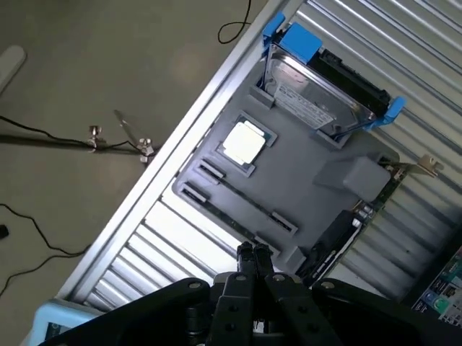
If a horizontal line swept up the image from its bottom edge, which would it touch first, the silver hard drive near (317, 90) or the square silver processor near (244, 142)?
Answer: The square silver processor.
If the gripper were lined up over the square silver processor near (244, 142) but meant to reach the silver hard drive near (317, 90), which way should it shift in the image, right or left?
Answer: Right.
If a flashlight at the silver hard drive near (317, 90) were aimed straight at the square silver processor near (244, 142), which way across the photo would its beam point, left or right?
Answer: Left.
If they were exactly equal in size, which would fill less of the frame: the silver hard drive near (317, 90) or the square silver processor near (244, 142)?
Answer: The square silver processor.
